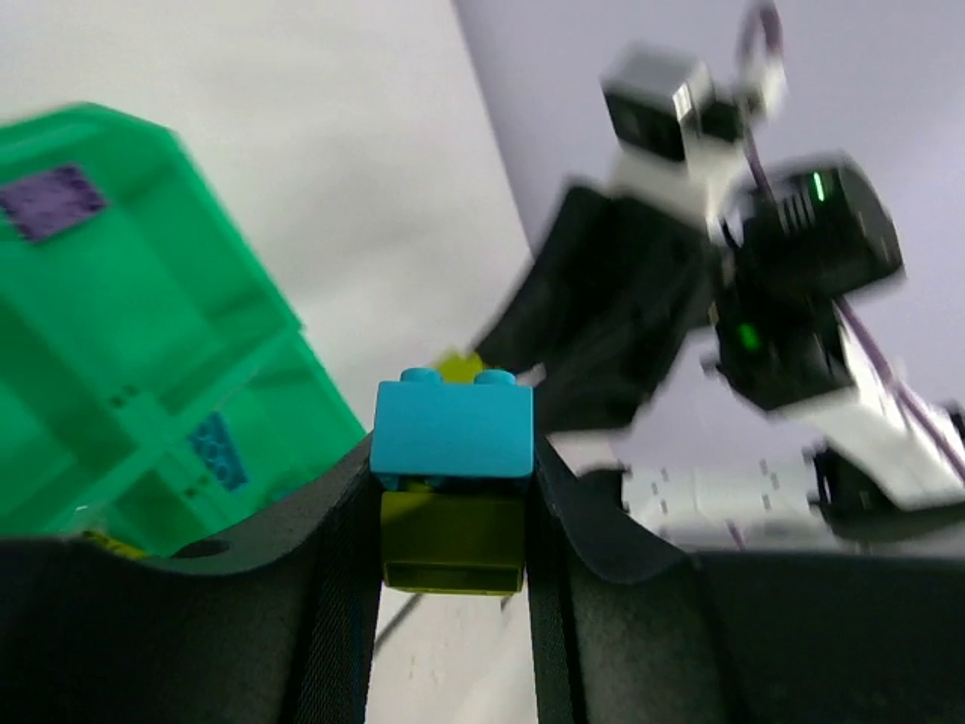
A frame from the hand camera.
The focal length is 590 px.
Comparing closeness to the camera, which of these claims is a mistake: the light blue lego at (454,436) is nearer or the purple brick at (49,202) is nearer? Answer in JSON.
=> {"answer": "the purple brick is nearer"}
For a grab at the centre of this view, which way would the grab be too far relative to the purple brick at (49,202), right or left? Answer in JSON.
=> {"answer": "right"}
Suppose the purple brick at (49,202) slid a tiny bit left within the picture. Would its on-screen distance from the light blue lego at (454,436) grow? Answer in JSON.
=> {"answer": "yes"}
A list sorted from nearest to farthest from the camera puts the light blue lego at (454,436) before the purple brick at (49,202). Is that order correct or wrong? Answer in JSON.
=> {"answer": "correct"}
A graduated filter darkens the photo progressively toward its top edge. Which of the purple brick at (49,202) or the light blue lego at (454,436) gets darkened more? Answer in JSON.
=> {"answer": "the purple brick"}
